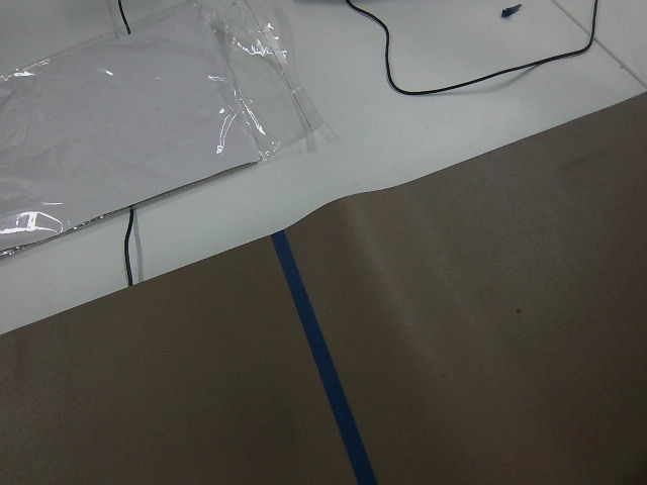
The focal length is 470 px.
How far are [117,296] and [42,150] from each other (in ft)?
1.08

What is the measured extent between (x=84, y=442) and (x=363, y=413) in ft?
0.55

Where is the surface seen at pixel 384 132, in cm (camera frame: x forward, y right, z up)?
(50.6, 6.5, 12.1)

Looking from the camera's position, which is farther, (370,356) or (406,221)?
(406,221)

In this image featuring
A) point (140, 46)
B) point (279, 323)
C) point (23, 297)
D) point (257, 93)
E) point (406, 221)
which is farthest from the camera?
point (140, 46)

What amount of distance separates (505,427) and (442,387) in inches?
1.51

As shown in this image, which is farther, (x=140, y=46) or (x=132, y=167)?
(x=140, y=46)

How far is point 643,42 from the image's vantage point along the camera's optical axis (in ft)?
1.71

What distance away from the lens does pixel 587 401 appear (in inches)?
9.96

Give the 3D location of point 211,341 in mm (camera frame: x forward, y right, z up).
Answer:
(301, -72, -61)

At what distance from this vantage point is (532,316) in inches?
11.06

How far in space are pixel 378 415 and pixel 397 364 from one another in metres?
0.03

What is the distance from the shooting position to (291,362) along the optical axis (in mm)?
287

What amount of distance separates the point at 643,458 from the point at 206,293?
26.6cm

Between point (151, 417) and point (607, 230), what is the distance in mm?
308

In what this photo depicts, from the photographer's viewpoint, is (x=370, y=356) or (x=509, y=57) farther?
(x=509, y=57)

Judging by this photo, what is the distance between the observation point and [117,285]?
1.484ft

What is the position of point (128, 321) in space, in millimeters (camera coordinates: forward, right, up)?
(316, -131, -51)

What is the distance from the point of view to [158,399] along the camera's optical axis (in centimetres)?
28.7

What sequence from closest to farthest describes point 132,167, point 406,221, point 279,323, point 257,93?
point 279,323 < point 406,221 < point 132,167 < point 257,93

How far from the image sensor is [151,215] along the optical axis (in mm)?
490

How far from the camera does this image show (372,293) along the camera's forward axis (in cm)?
30.1

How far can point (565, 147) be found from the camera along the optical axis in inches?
13.25
